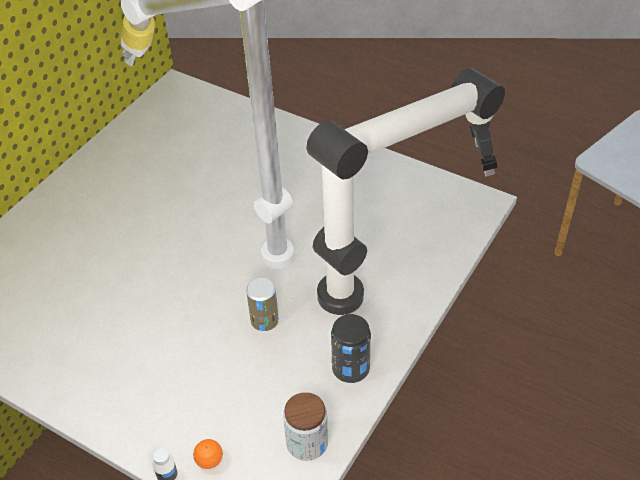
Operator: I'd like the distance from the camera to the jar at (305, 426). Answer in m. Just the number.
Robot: 1.71
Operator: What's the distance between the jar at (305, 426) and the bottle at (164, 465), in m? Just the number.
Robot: 0.29
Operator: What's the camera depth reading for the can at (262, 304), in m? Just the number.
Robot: 1.95
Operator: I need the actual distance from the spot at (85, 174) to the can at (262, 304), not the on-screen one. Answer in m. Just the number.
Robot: 0.76
